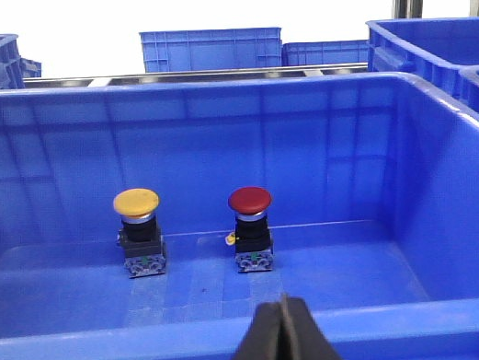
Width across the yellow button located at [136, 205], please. I'd put it at 0.038 metres.
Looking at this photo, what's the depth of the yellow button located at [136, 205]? 0.381 metres from the camera.
